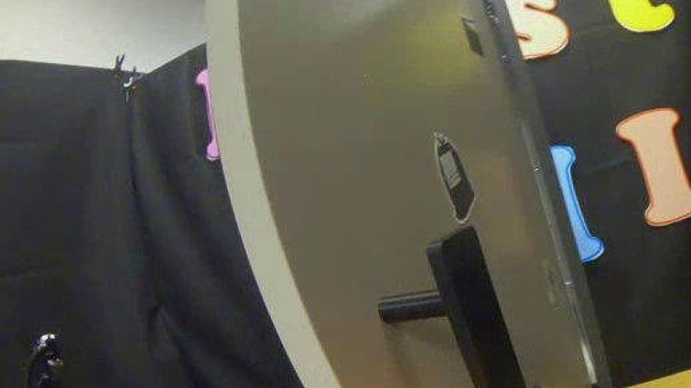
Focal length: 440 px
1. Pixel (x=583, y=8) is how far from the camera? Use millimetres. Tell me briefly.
From the viewpoint of this photo, pixel (x=583, y=8) is 889 millimetres away.
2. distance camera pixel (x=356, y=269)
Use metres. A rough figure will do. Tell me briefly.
From the lens, pixel (x=356, y=269) is about 0.13 metres away.
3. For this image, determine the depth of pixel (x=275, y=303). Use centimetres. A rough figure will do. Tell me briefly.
In camera coordinates, pixel (x=275, y=303) has a depth of 11 centimetres.
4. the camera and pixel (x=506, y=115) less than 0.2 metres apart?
no
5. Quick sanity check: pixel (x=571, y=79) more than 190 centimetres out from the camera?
no
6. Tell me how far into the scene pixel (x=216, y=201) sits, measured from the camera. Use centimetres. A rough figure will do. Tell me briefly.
Pixel (x=216, y=201) appears at a camera distance of 116 centimetres.
